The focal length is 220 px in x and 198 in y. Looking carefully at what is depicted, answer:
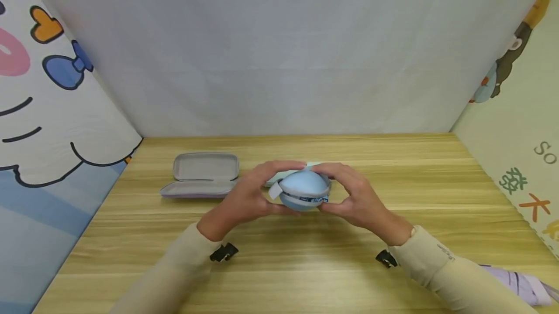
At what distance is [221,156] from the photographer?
0.625 m

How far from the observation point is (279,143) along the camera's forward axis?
708 mm

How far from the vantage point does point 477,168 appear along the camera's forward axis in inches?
24.35

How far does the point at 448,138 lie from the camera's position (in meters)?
0.698

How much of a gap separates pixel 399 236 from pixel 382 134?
0.465 metres

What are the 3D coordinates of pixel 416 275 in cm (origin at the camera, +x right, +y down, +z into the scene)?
(20.0, 19.6, 33.5)

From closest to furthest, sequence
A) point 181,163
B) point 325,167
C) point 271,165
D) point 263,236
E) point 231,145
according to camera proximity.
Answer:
point 271,165, point 325,167, point 263,236, point 181,163, point 231,145

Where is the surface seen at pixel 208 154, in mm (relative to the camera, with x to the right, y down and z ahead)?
(-210, -12, 625)

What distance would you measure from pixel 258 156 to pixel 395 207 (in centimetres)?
39.4

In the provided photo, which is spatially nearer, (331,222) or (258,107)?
(331,222)

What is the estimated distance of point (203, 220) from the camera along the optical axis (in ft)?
1.164

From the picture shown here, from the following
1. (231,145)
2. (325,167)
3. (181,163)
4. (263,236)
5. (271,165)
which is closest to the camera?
(271,165)

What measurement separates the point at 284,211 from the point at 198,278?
0.551 ft

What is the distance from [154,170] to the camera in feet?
2.187

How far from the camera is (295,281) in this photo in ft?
1.414

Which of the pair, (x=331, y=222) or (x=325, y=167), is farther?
(x=331, y=222)

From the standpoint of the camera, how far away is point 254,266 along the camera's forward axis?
45.1cm

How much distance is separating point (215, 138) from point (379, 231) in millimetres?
560

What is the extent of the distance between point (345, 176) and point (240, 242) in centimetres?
28.1

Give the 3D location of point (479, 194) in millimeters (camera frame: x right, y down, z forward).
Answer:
(488, 101, 554)

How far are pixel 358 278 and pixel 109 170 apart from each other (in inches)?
26.66

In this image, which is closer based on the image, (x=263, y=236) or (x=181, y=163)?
(x=263, y=236)

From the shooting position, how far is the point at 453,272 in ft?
1.018
